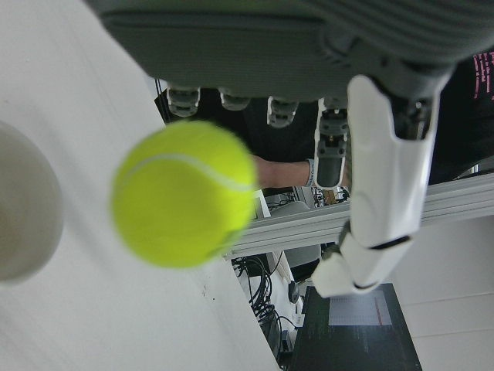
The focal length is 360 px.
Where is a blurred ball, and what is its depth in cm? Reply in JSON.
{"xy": [181, 197], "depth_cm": 13.1}
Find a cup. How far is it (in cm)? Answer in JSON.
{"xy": [24, 209], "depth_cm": 24.9}
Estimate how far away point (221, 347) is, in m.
0.624
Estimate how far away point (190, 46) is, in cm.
8.2
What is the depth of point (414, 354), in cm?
90.5
